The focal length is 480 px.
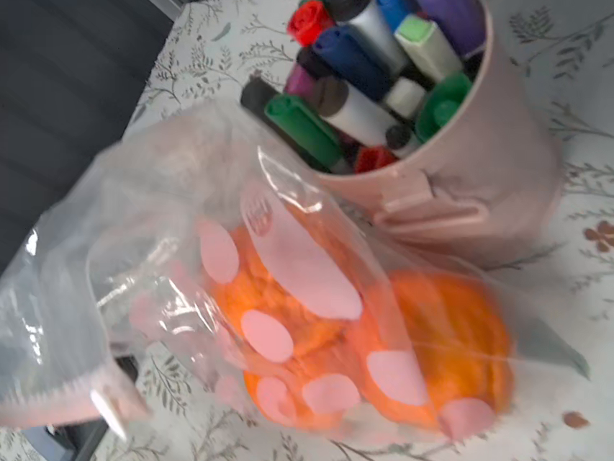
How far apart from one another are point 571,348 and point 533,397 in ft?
0.09

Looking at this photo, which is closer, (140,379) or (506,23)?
(506,23)

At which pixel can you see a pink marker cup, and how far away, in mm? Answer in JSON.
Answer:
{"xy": [443, 189], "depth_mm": 213}

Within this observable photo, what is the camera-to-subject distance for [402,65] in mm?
210

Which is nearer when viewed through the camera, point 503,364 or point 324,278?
point 324,278

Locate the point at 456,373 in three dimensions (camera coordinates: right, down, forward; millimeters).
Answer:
(55, 53, 218)

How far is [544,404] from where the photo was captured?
25.6 cm

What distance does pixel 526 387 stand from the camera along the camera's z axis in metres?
0.26

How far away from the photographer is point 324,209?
19.0 cm

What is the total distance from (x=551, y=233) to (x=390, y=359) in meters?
0.12

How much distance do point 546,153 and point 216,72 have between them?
0.33 m

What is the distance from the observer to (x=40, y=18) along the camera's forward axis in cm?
48.9

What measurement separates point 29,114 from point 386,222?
18.09 inches

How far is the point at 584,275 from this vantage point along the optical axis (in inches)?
10.49

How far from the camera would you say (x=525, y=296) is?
275 mm

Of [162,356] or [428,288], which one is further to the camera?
[162,356]

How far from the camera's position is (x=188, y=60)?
1.730ft

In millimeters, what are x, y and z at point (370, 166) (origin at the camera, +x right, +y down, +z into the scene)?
(24, -26, 220)
